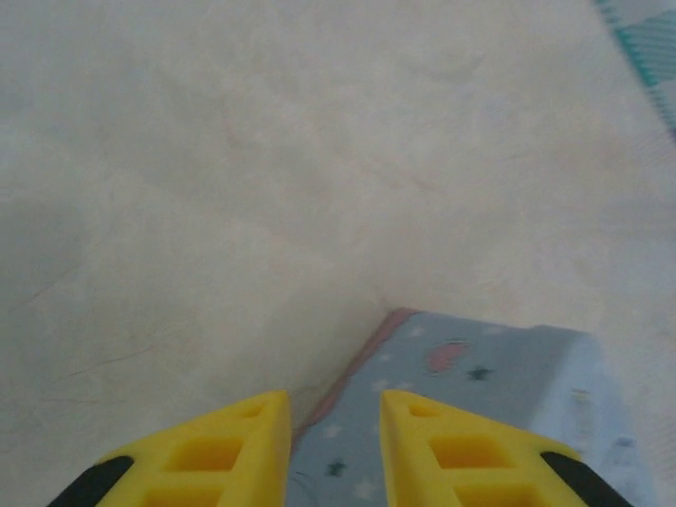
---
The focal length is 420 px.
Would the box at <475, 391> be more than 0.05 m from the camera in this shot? yes
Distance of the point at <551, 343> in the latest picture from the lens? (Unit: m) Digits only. 0.121
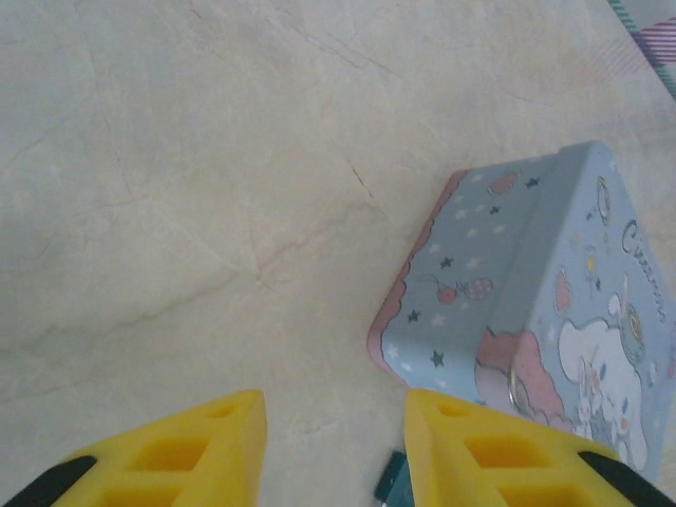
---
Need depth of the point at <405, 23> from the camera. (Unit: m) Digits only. 0.214
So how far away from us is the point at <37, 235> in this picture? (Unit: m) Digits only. 0.119
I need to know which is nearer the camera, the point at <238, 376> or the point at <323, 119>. point at <238, 376>
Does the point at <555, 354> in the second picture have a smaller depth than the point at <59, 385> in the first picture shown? no
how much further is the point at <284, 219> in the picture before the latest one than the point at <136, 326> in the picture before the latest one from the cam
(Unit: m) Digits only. 0.028
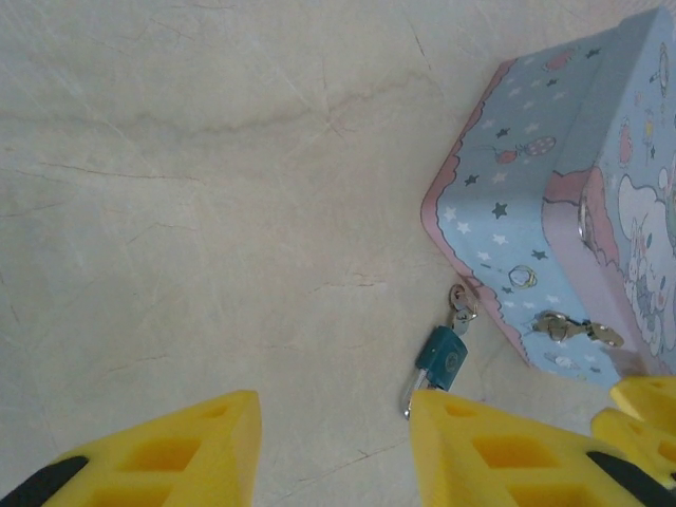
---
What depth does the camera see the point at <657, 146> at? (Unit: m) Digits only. 0.185
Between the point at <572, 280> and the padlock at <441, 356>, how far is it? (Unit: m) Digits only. 0.070
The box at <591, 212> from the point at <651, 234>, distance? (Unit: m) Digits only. 0.071
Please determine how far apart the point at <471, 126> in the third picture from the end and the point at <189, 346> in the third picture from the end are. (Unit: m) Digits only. 0.171
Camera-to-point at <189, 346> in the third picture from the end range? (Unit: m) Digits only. 0.129
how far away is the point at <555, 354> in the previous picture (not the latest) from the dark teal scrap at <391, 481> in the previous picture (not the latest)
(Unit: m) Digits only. 0.101
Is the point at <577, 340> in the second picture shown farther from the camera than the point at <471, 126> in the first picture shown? no
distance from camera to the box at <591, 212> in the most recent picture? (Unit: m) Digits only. 0.144
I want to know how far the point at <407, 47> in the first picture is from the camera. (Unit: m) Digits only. 0.183
